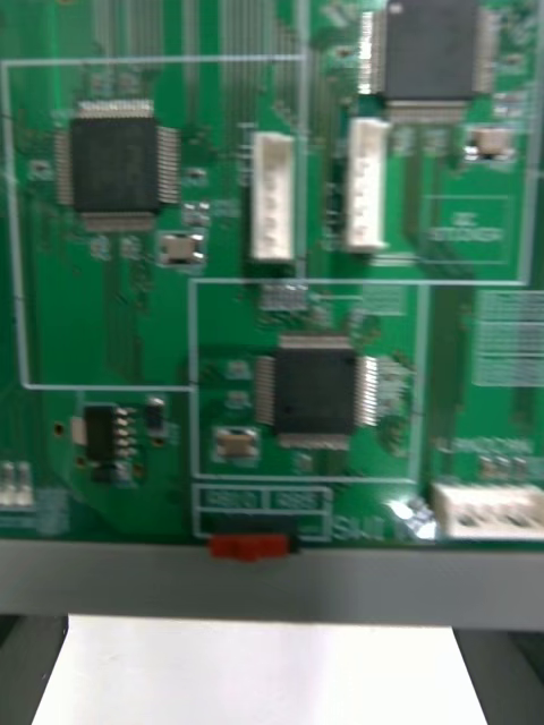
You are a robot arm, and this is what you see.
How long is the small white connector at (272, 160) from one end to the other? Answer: 1.3 centimetres
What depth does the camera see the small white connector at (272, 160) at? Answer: 4.7 centimetres
